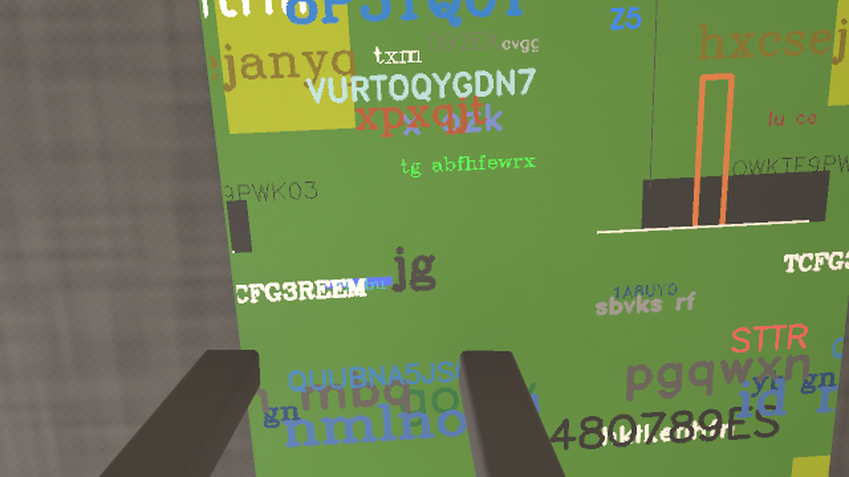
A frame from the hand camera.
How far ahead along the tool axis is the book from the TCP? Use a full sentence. Along the tool axis, the book sits beyond the tool tip by 0.010 metres.
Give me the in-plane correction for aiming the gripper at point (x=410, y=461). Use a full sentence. The sideways and vertical offset from the gripper's axis to point (x=410, y=461) is 0.011 metres to the right and 0.030 metres down.
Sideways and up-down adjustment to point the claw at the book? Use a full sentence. Centering the claw on the book means moving it 0.040 metres to the right and 0.029 metres up.
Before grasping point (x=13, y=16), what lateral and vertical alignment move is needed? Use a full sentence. To center point (x=13, y=16) on the tool axis, the gripper moves 0.077 metres to the left and 0.076 metres up.
